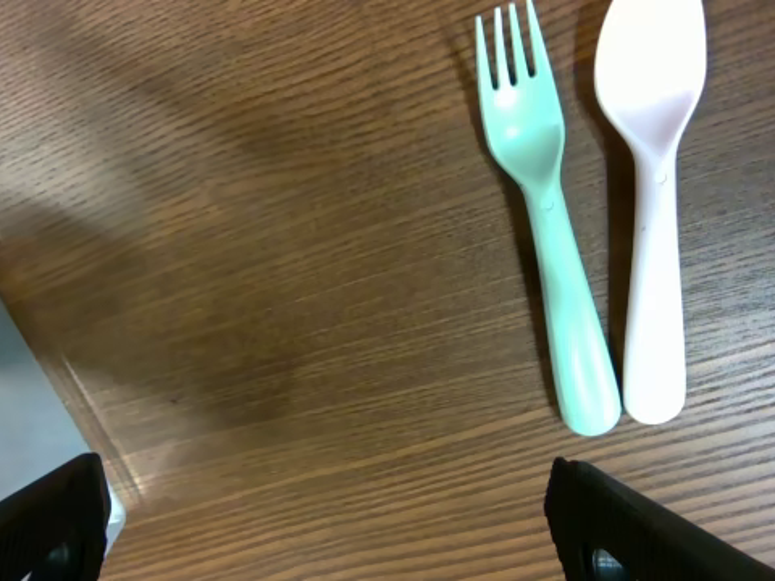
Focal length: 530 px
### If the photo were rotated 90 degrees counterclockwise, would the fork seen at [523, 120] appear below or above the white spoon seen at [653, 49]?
below

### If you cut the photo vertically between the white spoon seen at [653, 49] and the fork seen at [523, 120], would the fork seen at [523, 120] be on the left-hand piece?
yes

